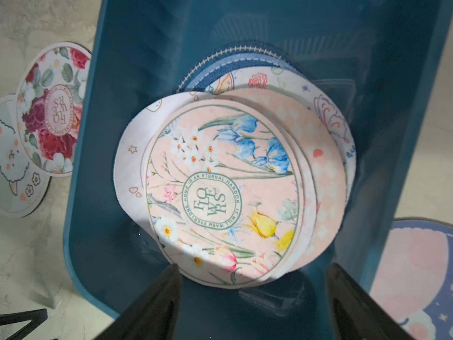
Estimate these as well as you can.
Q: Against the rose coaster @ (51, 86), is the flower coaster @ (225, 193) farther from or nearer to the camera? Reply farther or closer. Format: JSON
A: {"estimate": "closer"}
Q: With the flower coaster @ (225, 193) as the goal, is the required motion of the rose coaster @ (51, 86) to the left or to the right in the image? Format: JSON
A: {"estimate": "right"}
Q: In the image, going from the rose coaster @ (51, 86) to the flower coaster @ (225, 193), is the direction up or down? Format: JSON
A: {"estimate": "down"}
